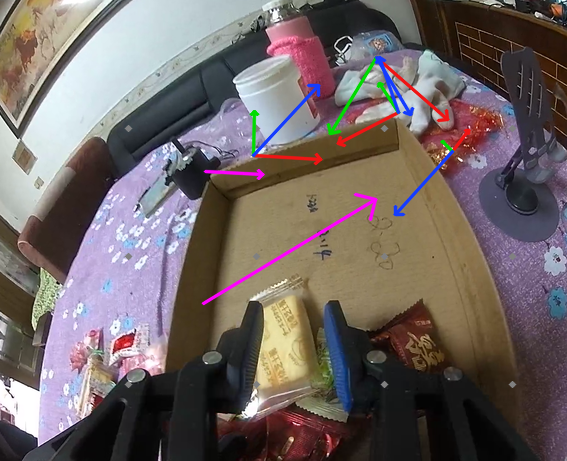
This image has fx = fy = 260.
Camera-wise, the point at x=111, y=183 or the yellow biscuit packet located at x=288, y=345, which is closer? the yellow biscuit packet located at x=288, y=345
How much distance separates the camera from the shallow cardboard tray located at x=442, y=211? 6 inches
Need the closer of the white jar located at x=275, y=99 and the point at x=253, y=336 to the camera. the point at x=253, y=336
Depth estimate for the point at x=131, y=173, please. 24 inches
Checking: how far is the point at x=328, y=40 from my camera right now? 41 inches
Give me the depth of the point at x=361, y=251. 7 inches
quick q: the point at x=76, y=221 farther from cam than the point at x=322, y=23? yes
